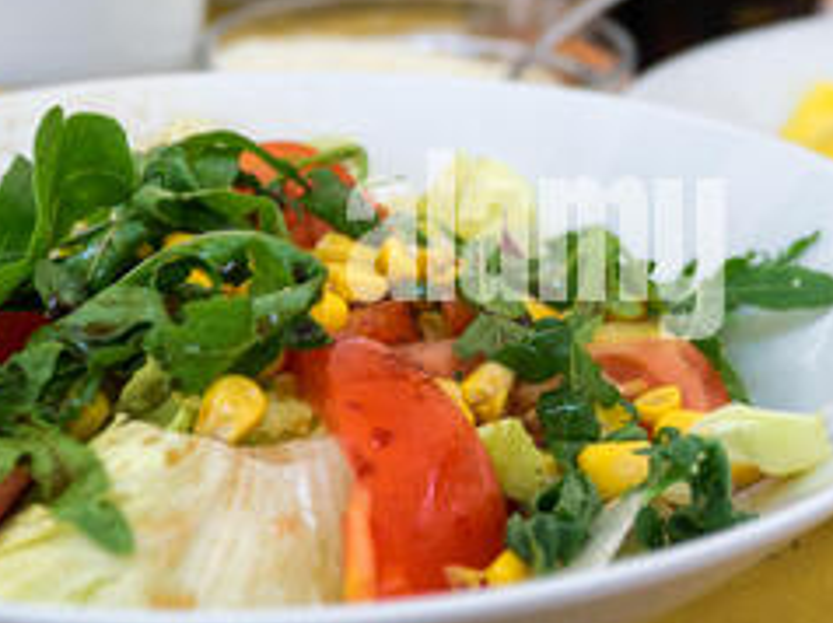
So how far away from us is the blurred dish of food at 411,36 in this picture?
91.4 cm.
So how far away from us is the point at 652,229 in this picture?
66.0 cm.
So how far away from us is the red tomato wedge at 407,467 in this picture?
54.2 cm.
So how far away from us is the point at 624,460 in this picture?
56.3 cm.
